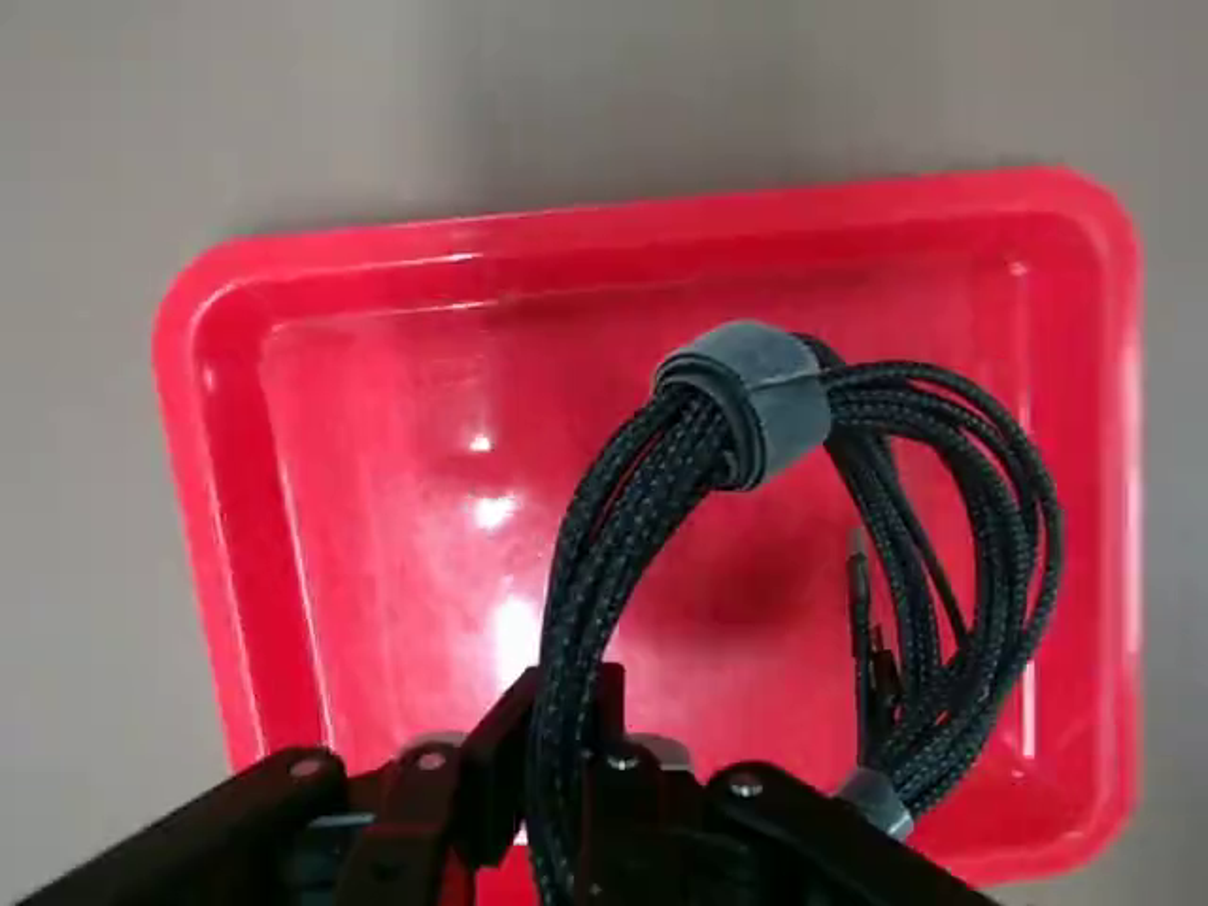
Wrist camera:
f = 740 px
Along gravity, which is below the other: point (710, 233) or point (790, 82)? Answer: Point (790, 82)
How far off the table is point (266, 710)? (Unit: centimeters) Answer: 2 cm
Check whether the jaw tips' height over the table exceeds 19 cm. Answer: No
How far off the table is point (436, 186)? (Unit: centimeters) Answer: 0 cm
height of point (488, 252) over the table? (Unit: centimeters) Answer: 3 cm
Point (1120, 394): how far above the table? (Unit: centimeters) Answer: 3 cm
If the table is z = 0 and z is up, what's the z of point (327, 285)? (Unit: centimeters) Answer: 2 cm
